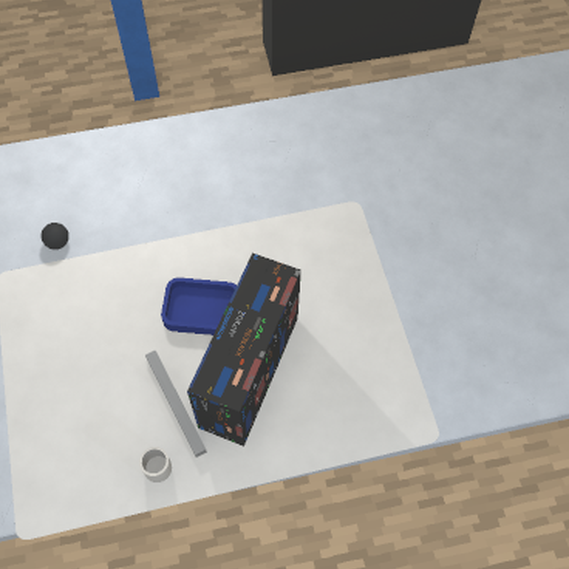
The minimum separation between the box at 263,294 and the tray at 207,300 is 1.0 centimeters.
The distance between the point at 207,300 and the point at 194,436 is 21.5 centimeters.
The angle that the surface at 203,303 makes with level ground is 0°.
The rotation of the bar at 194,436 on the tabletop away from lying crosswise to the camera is 61°.
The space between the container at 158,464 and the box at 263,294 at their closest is 5.8 centimeters.
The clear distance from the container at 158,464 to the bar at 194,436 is 3.3 centimeters.
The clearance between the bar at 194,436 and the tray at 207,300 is 4.1 centimeters.
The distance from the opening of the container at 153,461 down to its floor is 3.6 centimeters.
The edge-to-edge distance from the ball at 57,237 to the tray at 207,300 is 18.1 centimeters.
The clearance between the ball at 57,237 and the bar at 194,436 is 23.2 centimeters.
